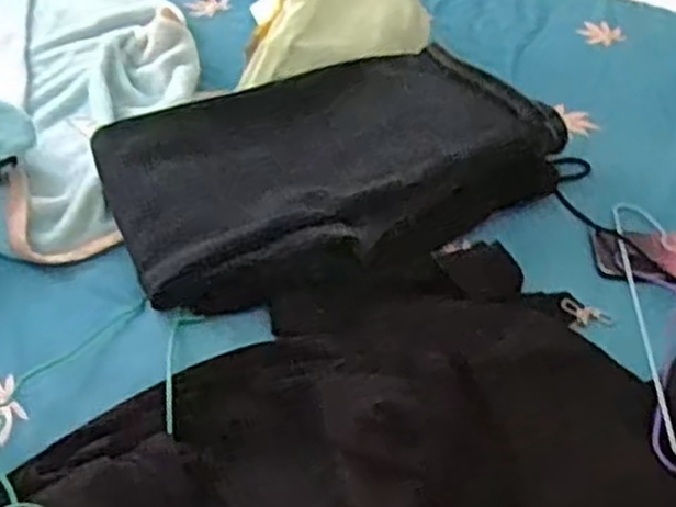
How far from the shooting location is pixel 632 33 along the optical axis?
128.3 centimetres

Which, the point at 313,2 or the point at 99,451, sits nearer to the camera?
the point at 99,451

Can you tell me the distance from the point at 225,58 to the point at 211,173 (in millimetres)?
288

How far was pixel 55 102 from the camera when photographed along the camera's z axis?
3.597ft

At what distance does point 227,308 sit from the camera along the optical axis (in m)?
0.852

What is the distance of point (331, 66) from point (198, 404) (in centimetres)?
50.2

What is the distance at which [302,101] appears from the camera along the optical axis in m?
1.026

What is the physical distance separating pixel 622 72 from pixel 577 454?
0.723m

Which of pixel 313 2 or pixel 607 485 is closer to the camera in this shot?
pixel 607 485

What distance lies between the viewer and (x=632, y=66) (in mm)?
1239

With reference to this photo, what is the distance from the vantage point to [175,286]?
0.863 m

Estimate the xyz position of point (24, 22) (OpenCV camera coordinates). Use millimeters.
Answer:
(-449, -331, 1232)

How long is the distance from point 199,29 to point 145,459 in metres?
0.779

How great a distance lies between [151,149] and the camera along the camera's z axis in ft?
3.198

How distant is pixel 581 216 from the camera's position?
96.4cm

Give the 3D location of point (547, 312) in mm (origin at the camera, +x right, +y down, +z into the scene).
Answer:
(204, 57, 830)

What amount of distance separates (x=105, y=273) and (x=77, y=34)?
19.73 inches

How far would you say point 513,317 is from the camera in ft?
2.666

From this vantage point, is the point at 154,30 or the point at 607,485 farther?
the point at 154,30

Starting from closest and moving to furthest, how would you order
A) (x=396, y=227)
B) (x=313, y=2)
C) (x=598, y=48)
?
(x=396, y=227) < (x=313, y=2) < (x=598, y=48)

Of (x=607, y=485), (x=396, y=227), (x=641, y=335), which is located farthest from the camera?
(x=396, y=227)

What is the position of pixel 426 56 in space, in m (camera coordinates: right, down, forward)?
(0.109, -0.242, 1.048)

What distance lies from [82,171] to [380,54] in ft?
1.271
